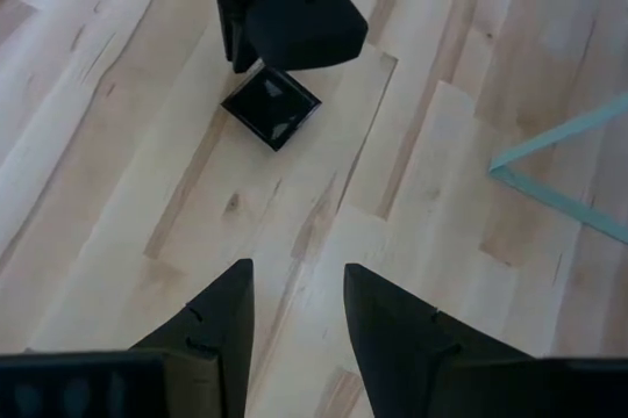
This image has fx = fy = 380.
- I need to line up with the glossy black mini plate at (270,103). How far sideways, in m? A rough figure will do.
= 0.01 to the left
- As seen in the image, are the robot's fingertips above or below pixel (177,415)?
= Above.
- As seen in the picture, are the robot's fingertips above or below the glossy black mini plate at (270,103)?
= Below.
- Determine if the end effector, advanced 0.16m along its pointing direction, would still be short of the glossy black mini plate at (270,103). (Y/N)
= Y.
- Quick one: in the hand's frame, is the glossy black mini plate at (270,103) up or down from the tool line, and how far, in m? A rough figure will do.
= 0.03 up
